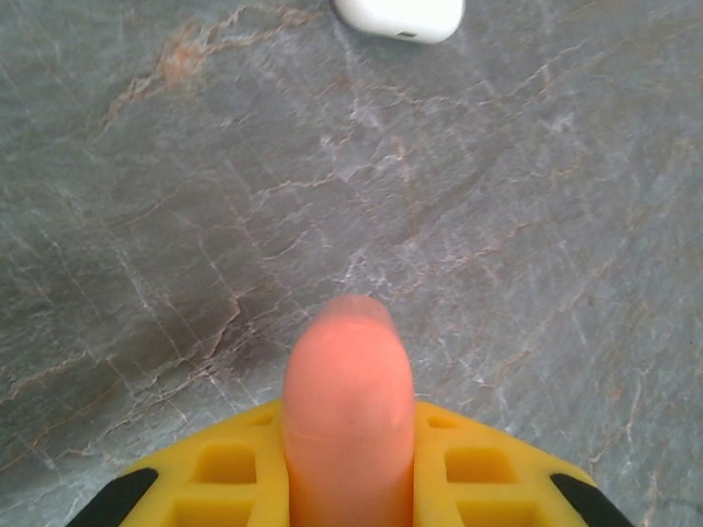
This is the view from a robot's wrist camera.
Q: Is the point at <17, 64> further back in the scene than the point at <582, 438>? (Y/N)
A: N
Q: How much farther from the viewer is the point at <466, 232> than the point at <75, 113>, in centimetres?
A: 8.1 cm
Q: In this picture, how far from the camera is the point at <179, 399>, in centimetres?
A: 12.1 cm
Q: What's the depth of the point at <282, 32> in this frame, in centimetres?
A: 14.6 cm
